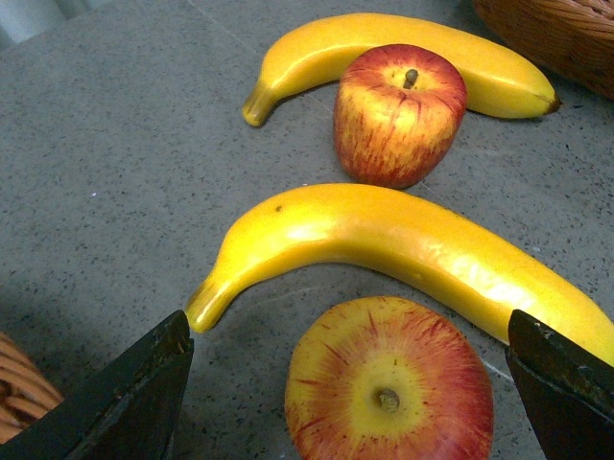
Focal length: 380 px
Prompt: If a sensor reports each object's distance from the lens in meters, which reading would be higher, the banana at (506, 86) or the apple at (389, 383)?
1) the banana
2) the apple
Response: 1

Prompt: Which way does the wicker basket at (566, 35) travel if it's shoved inward, toward the photo's middle, right or left?
1) right
2) left
Response: 2

Prompt: If I drag the banana straight toward the apple, which way does it move in the image, left or right?
1) right
2) left
Response: 2

Prompt: If the wrist camera were remounted upside down, on which side of the banana would the gripper show up in its photos, left or right?
1) left
2) right
Response: 2

Prompt: Which of the banana or the apple survives longer if the picture is cropped upward from its bottom?
1) the banana
2) the apple
Response: 1

Prompt: If this were one lens of a stereo pair, which would show the smaller disparity between left and right images: the banana or the apple?
1) the banana
2) the apple
Response: 1

